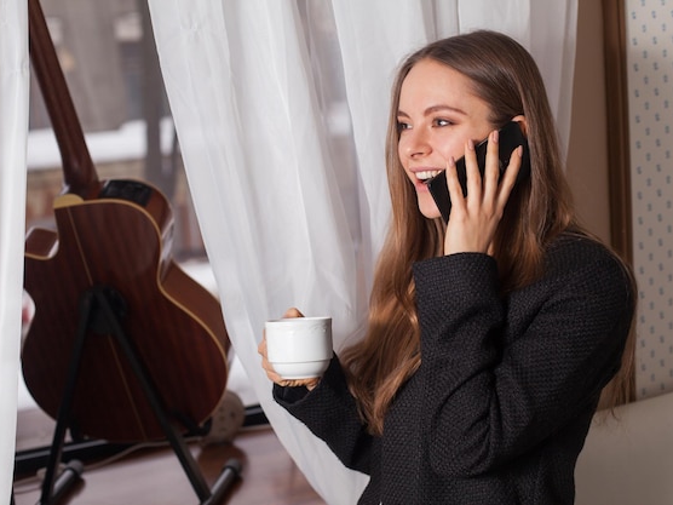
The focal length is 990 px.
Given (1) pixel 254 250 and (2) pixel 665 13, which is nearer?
(1) pixel 254 250

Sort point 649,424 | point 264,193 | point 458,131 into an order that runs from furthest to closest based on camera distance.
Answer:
1. point 649,424
2. point 264,193
3. point 458,131

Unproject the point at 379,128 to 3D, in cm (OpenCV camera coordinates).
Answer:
(7, -19, 154)

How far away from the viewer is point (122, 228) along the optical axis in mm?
2021

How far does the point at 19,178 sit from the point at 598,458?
1.11 metres

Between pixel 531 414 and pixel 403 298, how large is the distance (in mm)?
350

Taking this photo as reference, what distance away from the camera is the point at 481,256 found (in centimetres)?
118

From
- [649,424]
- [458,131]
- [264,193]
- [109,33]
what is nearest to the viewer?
[458,131]

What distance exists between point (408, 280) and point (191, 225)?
2.03 metres

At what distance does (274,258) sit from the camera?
59.4 inches

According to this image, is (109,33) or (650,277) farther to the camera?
(109,33)

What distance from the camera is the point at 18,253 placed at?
1.29 metres

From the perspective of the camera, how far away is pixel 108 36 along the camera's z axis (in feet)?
9.87

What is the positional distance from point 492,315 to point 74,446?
163 centimetres

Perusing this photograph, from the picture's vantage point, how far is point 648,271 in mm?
1925

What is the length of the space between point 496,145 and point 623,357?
340 mm

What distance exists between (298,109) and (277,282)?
0.27 metres

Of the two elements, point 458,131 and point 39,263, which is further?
point 39,263

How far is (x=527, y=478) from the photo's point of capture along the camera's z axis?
1.20 meters

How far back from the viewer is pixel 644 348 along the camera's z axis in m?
1.94

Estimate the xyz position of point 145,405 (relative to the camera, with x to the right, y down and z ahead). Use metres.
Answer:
(-0.43, 0.34, 2.20)

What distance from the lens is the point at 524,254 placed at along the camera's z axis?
124 cm

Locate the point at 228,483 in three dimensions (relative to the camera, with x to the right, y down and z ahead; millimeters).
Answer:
(-242, 516, 2201)
